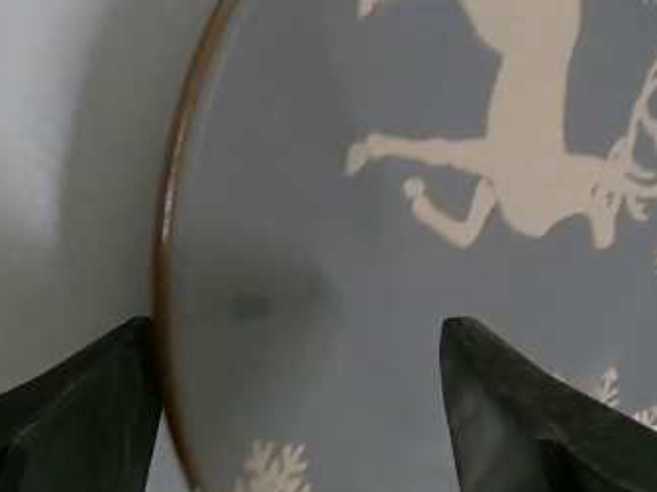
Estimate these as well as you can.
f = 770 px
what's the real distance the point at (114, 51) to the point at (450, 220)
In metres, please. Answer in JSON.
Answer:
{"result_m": 0.09}
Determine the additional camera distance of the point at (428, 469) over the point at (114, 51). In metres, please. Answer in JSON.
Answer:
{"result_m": 0.05}
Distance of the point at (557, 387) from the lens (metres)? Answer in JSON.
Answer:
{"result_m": 0.10}
